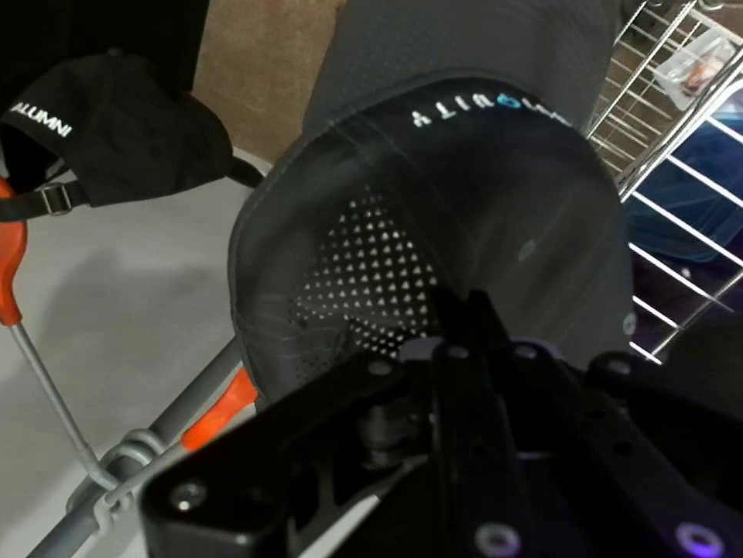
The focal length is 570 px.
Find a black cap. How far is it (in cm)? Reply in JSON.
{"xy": [101, 118], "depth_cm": 40.8}
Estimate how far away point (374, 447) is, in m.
0.123
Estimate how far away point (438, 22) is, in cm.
21.6
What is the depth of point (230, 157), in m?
0.515
